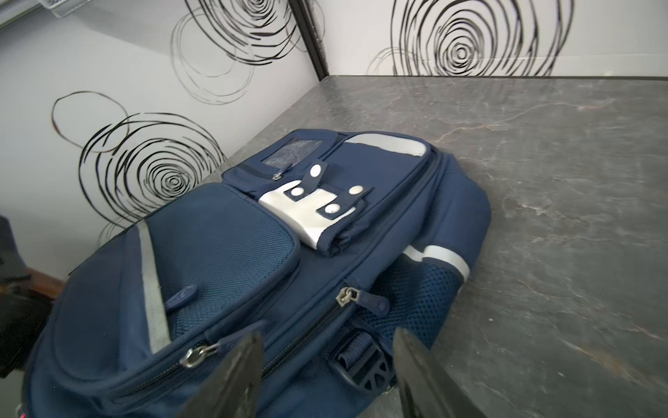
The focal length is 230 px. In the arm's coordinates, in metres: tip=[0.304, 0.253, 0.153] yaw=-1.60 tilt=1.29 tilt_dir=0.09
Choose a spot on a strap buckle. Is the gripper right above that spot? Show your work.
Strap buckle: at (361, 365)
Going straight down, the gripper lands at: (372, 383)
Gap right in the picture ≈ -0.004 m
Gap up in the picture ≈ 0.009 m
Picture right, in the arm's axes = (cos(yaw), sin(yaw)) = (cos(-1.60), sin(-1.60)) = (-0.029, -1.000)
Picture up, in the arm's axes = (-sin(yaw), cos(yaw)) = (1.000, -0.029)
Move = gap right × picture right + gap up × picture up = -0.004 × (-0.029, -1.000) + 0.009 × (1.000, -0.029) = (0.009, 0.004) m
New position = tip + move = (0.304, 0.253) + (0.009, 0.004) = (0.313, 0.257) m
Length of the move = √(0.009² + 0.004²) = 0.010 m
Lined up (within 0.02 m)? 0.010 < 0.02, so yes
